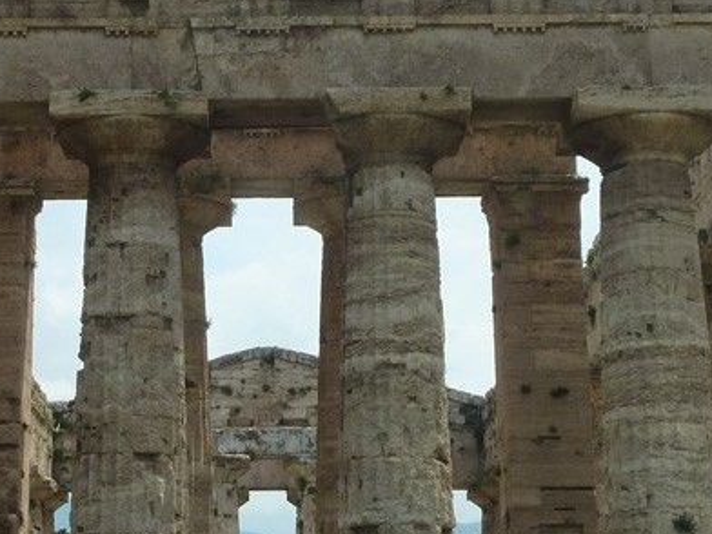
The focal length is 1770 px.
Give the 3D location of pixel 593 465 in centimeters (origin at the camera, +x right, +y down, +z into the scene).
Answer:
(393, 330, 2974)

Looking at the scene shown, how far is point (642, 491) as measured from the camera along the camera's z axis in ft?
79.8

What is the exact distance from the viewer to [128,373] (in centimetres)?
2448

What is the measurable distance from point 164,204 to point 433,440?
5.12 meters

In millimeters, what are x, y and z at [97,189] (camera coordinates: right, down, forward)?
(-3740, -1115, 25486)

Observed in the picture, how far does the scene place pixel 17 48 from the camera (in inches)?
1003

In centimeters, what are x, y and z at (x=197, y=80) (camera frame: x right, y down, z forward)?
(-228, -267, 2537)

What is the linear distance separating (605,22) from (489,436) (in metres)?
16.2

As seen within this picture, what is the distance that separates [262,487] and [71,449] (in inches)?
241

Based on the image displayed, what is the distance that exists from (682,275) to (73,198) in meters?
11.3

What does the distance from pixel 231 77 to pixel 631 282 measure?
637 cm

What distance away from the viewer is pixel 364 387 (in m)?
24.5

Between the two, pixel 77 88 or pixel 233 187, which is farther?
pixel 233 187

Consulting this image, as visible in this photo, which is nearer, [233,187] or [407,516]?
[407,516]

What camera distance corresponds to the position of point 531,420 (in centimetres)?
2985

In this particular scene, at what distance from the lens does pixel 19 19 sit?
2549 centimetres

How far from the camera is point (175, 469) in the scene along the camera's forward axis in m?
24.5

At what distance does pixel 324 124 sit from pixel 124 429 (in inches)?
219

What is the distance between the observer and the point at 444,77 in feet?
83.7

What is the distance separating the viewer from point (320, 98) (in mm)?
25323
